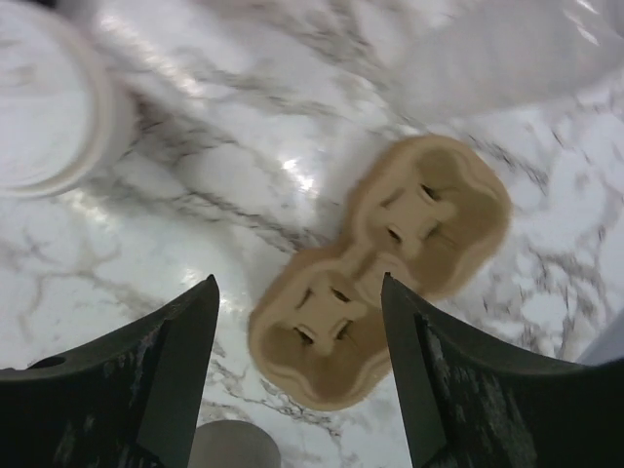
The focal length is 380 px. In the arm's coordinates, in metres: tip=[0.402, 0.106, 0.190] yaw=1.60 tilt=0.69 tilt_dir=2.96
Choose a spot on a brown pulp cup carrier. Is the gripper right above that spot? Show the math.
Brown pulp cup carrier: pixel (427, 214)
Going straight down, the gripper lands at: (269, 219)
Gap right in the picture: about 0.124 m
Gap up in the picture: about 0.005 m
Picture right, in the arm's axes = (cos(yaw), sin(yaw)) = (cos(1.60), sin(1.60)) = (-0.029, 1.000)
Picture up, in the arm's axes = (-sin(yaw), cos(yaw)) = (-1.000, -0.029)
Move = gap right * picture right + gap up * picture up = 0.124 * (-0.029, 1.000) + 0.005 * (-1.000, -0.029) = (-0.009, 0.124) m
Goal = tip + move = (0.402, 0.106) + (-0.009, 0.124) = (0.393, 0.230) m
Distance to move = sqrt((-0.009)^2 + 0.124^2) = 0.124 m
Lined up (within 0.02 m)? 0.124 >= 0.02, so no
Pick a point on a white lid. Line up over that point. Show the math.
White lid: pixel (46, 97)
Going straight down, the gripper lands at: (269, 219)
Gap right in the picture: about -0.105 m
Gap up in the picture: about 0.077 m
Picture right, in the arm's axes = (cos(yaw), sin(yaw)) = (cos(1.60), sin(1.60)) = (-0.029, 1.000)
Picture up, in the arm's axes = (-sin(yaw), cos(yaw)) = (-1.000, -0.029)
Move = gap right * picture right + gap up * picture up = -0.105 * (-0.029, 1.000) + 0.077 * (-1.000, -0.029) = (-0.074, -0.107) m
Goal = tip + move = (0.402, 0.106) + (-0.074, -0.107) = (0.328, -0.001) m
Distance to move = sqrt((-0.074)^2 + (-0.107)^2) = 0.130 m
Already lined up (within 0.02 m)? 0.130 >= 0.02, so no
